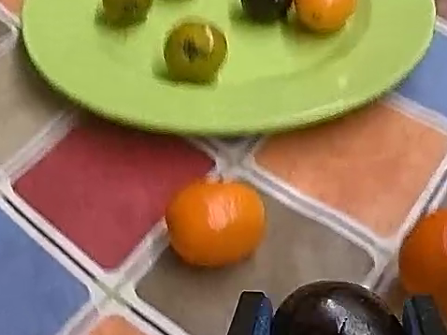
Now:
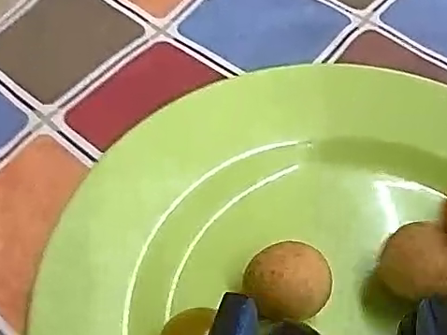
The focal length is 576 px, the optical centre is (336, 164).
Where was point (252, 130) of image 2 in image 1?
out of view
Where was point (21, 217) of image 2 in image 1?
out of view
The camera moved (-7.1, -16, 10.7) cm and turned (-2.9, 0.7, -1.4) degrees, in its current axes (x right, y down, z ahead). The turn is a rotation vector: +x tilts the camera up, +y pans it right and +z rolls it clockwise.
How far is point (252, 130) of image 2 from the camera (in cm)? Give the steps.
In image 1: out of view, so can't triangulate
Depth by eye ≈ 22.2 cm
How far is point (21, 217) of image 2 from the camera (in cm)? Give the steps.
In image 1: out of view, so can't triangulate
Depth by eye ≈ 19.9 cm
